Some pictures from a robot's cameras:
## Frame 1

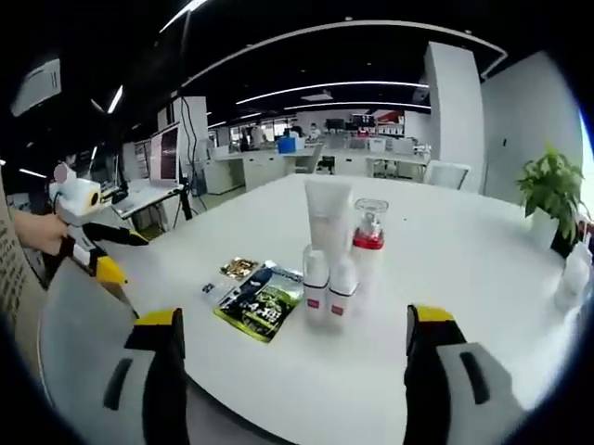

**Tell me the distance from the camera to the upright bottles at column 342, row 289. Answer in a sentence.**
From where the picture was taken, the upright bottles at column 342, row 289 are about 20.1 cm away.

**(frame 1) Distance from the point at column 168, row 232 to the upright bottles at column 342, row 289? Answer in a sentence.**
The distance separating the upright bottles at column 342, row 289 and the point at column 168, row 232 is roughly 63.1 cm.

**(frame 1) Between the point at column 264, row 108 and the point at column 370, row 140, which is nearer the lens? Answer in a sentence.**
Between the point at column 370, row 140 and the point at column 264, row 108, the one more in the foreground is the point at column 370, row 140.

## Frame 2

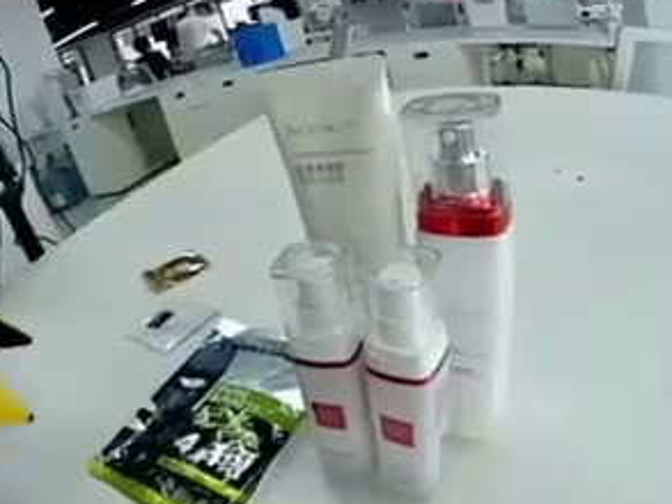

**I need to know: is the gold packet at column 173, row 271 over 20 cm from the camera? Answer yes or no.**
yes

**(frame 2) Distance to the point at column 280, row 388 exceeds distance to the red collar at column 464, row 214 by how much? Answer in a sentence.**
The camera's distance to the point at column 280, row 388 is greater than its distance to the red collar at column 464, row 214 by 11.0 cm.

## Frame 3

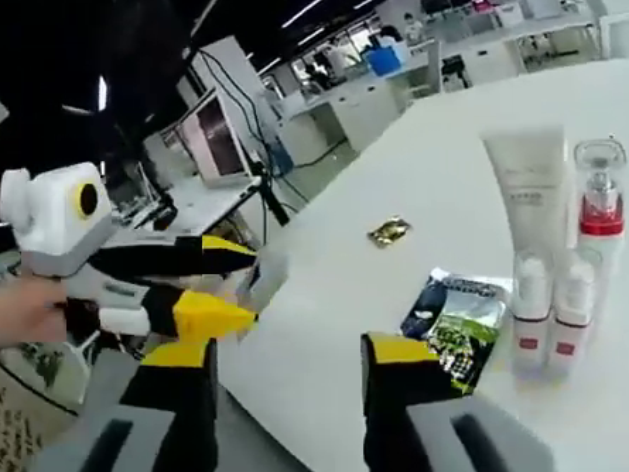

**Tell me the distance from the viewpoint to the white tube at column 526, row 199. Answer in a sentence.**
The white tube at column 526, row 199 sits 16.5 cm from the camera.

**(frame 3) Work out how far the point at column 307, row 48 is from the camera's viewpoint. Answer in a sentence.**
Along the camera's viewing axis, the point at column 307, row 48 is 446.4 cm out.

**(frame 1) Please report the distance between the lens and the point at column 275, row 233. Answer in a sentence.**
The depth of the point at column 275, row 233 is 53.1 cm.

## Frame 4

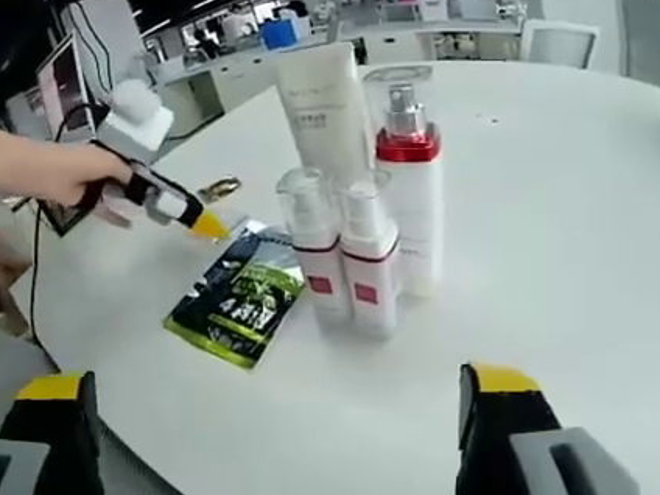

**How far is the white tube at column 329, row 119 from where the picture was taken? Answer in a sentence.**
The z-distance from the camera to the white tube at column 329, row 119 is 19.2 cm.

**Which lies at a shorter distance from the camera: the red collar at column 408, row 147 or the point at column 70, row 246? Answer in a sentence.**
Of the point at column 70, row 246 and the red collar at column 408, row 147, the one nearer the lens is the red collar at column 408, row 147.

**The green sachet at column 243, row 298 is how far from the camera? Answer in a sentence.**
In camera coordinates, the green sachet at column 243, row 298 has a depth of 28.6 cm.

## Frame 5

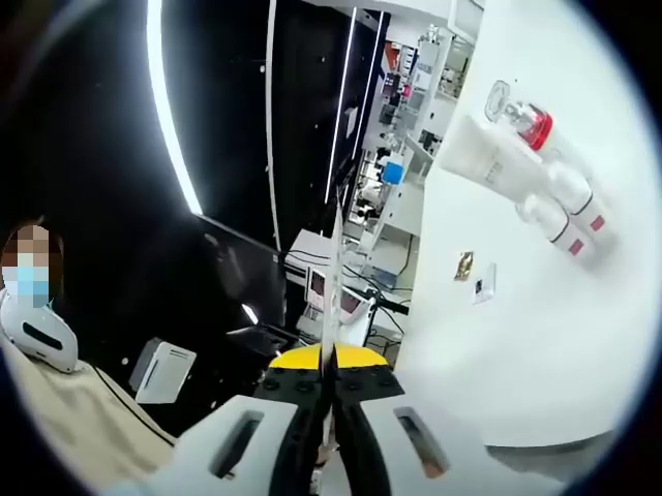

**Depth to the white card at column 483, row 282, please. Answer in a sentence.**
The range from the camera to the white card at column 483, row 282 is 31.3 cm.

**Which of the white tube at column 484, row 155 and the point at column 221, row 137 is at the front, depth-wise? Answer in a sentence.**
Between the white tube at column 484, row 155 and the point at column 221, row 137, the one closer to the camera is the white tube at column 484, row 155.

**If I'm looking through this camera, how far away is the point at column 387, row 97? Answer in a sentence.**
In this image, the depth of the point at column 387, row 97 is roughly 396.8 cm.

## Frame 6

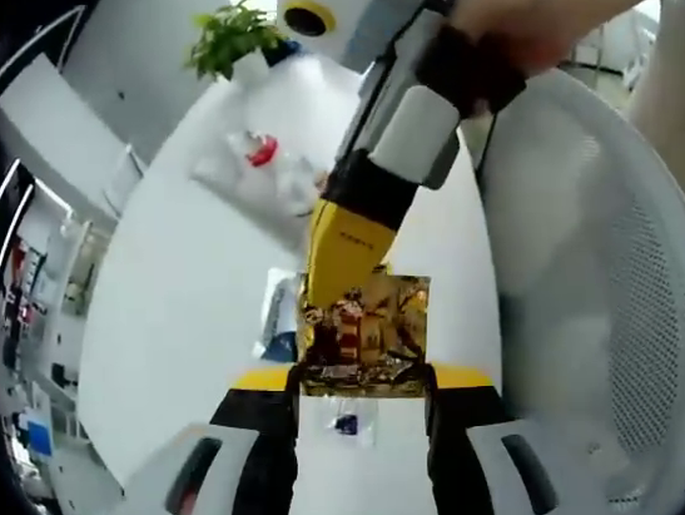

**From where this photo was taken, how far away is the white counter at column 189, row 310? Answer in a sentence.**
Looking through the camera, the white counter at column 189, row 310 is about 38.1 cm away.

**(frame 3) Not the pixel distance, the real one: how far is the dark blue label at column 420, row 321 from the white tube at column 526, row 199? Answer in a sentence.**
Going straight from the dark blue label at column 420, row 321 to the white tube at column 526, row 199 covers 18.7 cm.

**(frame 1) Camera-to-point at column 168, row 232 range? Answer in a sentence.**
The point at column 168, row 232 has a depth from the camera of 58.8 cm.

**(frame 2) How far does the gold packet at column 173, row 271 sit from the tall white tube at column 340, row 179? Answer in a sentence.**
distance from the tall white tube at column 340, row 179 to the gold packet at column 173, row 271 is roughly 33.1 cm

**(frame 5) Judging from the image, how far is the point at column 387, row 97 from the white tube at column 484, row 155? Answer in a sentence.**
The straight-line distance between the point at column 387, row 97 and the white tube at column 484, row 155 is 522.9 cm.

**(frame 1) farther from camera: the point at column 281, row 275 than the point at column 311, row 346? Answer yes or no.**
yes

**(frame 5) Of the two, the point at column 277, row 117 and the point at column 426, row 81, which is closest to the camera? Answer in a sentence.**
Comparing the point at column 277, row 117 with the point at column 426, row 81, the nearer to the camera is the point at column 426, row 81.

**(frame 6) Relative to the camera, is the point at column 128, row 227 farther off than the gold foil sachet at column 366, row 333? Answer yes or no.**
yes

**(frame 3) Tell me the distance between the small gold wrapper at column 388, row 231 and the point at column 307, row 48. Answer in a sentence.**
The actual distance between the small gold wrapper at column 388, row 231 and the point at column 307, row 48 is close to 513.0 cm.

